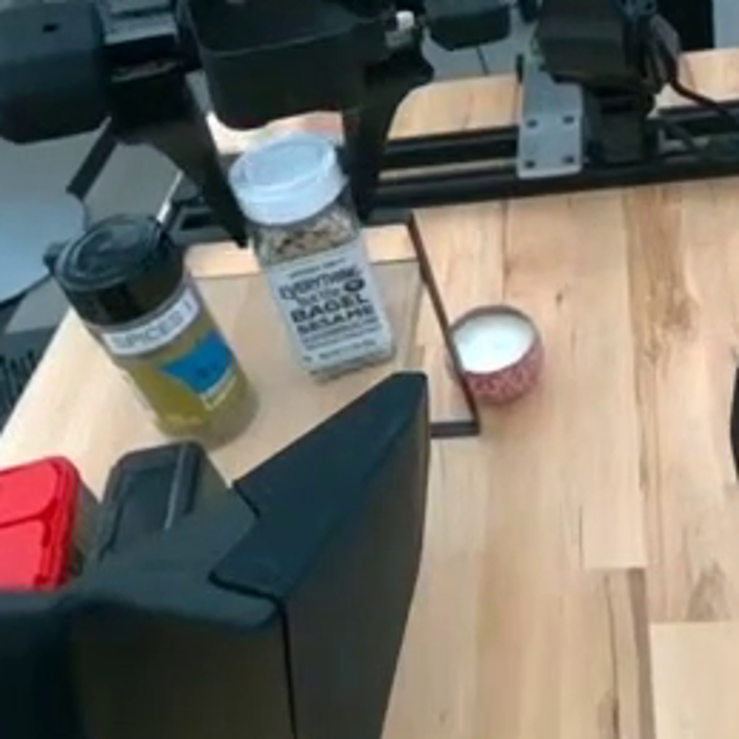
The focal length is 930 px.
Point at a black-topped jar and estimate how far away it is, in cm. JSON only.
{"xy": [121, 275], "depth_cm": 34.7}
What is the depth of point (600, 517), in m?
0.52
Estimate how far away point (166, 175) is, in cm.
224.3
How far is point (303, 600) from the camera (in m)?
0.06
